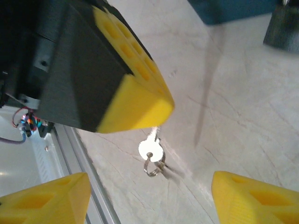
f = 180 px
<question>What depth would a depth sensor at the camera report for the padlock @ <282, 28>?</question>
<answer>The image puts the padlock @ <282, 28> at a depth of 128 millimeters.</answer>
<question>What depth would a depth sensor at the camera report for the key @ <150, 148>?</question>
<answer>The image puts the key @ <150, 148> at a depth of 121 millimeters.</answer>
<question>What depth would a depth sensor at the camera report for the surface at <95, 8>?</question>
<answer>The image puts the surface at <95, 8> at a depth of 85 millimeters.</answer>
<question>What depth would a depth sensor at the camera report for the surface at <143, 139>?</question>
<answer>The image puts the surface at <143, 139> at a depth of 208 millimeters.</answer>
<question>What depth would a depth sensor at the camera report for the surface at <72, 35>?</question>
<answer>The image puts the surface at <72, 35> at a depth of 73 millimeters.</answer>
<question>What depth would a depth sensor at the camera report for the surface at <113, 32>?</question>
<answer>The image puts the surface at <113, 32> at a depth of 86 millimeters.</answer>
